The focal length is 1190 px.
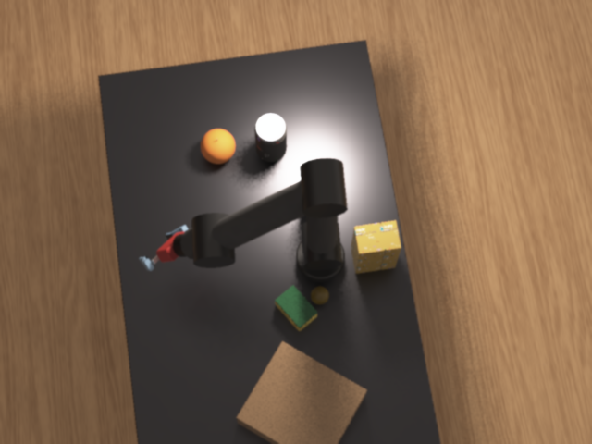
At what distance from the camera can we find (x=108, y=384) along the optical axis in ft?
11.106

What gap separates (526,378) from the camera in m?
3.397

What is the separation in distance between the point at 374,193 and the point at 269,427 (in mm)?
634

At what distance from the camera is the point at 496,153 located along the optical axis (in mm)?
3608

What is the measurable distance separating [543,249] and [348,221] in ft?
2.928

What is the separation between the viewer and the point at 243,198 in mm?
2882

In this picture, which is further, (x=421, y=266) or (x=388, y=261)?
(x=421, y=266)

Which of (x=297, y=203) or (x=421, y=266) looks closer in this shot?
(x=297, y=203)

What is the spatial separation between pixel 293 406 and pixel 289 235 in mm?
432

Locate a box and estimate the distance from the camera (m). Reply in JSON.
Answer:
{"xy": [300, 401], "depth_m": 2.652}

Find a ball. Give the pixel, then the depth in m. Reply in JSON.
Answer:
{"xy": [319, 295], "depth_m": 2.765}

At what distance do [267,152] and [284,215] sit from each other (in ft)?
1.621

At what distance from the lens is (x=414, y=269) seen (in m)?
3.494

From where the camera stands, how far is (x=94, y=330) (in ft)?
11.262

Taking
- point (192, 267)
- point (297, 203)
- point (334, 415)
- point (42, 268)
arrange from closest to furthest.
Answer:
1. point (297, 203)
2. point (334, 415)
3. point (192, 267)
4. point (42, 268)

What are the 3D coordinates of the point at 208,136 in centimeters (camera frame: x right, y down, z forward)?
(-21.0, -20.6, 285.4)

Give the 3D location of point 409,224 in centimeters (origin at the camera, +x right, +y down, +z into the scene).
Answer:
(33.8, 0.7, 353.7)

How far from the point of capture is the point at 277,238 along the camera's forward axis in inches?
112.28

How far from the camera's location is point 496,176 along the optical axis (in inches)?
141.15
